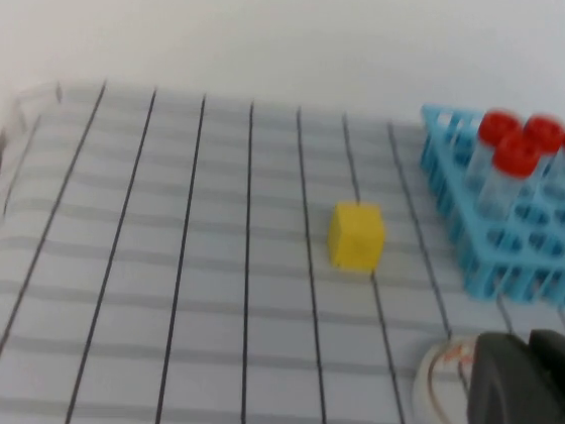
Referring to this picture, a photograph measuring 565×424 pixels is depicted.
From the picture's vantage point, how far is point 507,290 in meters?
0.49

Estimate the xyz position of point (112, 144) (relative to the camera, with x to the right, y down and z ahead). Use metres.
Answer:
(-0.158, -0.062, 0.576)

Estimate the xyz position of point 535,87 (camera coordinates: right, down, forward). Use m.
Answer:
(0.267, -0.132, 0.653)

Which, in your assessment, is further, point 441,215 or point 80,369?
point 441,215

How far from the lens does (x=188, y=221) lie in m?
0.51

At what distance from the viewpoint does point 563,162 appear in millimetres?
487

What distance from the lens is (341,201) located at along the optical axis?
565mm

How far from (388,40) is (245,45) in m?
0.14

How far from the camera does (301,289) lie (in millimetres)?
466

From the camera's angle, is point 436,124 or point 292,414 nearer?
point 292,414

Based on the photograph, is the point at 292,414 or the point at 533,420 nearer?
the point at 533,420

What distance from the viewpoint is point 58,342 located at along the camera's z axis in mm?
394

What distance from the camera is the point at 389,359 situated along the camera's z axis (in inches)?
16.78

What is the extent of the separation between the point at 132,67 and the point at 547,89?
0.43m

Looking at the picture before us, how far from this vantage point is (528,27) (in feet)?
2.00

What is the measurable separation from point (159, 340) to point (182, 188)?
170 millimetres

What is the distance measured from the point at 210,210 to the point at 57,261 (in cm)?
13.2

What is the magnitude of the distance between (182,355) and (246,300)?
2.68 inches

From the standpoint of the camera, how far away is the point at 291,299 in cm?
45.6

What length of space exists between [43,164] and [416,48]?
14.69 inches

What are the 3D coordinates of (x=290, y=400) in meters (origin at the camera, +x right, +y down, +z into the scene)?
(0.005, 0.119, 0.387)

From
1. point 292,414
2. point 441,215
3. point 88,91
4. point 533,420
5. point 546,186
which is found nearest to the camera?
point 533,420

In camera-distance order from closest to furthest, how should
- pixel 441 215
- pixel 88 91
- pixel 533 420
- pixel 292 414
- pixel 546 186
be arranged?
1. pixel 533 420
2. pixel 292 414
3. pixel 546 186
4. pixel 441 215
5. pixel 88 91
